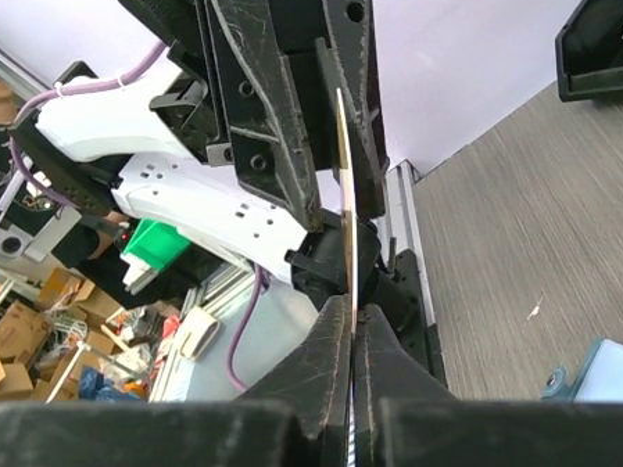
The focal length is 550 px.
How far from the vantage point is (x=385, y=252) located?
0.692 meters

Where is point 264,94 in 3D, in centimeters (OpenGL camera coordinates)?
(-1.5, 4.6, -18.4)

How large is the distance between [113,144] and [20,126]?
0.095m

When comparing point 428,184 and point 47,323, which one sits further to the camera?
point 47,323

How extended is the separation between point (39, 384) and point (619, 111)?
3.502 meters

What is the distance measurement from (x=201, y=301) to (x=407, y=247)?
55.1 cm

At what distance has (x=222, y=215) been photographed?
0.518m

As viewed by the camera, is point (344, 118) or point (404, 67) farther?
point (404, 67)

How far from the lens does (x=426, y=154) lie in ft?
2.593

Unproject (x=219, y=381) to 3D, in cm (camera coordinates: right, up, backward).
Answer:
(-13.2, -21.7, -80.6)

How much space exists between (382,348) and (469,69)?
681 mm

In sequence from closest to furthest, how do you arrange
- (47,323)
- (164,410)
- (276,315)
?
(164,410)
(276,315)
(47,323)

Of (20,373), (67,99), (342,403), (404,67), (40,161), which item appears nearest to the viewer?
(342,403)

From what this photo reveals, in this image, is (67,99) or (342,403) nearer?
(342,403)

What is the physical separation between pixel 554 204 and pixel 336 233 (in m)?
0.218

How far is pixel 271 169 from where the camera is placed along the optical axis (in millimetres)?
223

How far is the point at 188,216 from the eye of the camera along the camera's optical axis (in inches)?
20.71

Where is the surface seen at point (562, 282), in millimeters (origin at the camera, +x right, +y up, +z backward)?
(217, -42, -449)

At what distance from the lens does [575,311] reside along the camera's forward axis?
0.421 metres

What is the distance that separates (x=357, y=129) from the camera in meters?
0.173

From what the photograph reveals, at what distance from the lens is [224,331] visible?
2.979 ft

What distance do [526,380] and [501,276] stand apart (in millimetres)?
121

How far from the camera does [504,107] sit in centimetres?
73.1
